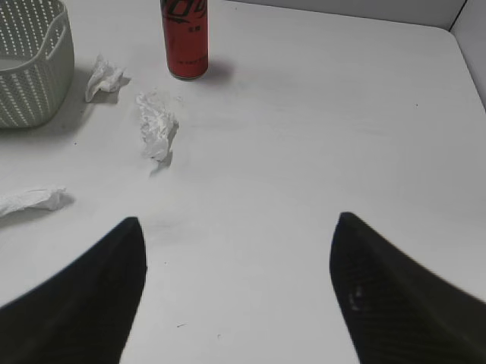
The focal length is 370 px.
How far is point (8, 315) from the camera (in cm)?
6.9
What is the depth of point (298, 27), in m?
0.58
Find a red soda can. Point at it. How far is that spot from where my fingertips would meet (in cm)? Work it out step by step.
Where the fingertips would meet: pixel (241, 246), depth ≈ 12.1 cm
Red soda can: pixel (184, 39), depth ≈ 43.8 cm
Ahead = object depth - fingertip depth = 43.8 - 12.1 = 31.7 cm
Right of the fingertips ≈ -7.0 cm
Down from the fingertips ≈ -17.7 cm
Straight-line distance = √(ahead² + right² + down²) = √(31.7² + (-7.0)² + (-17.7)²) = 37.0 cm
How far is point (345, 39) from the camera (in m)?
0.56
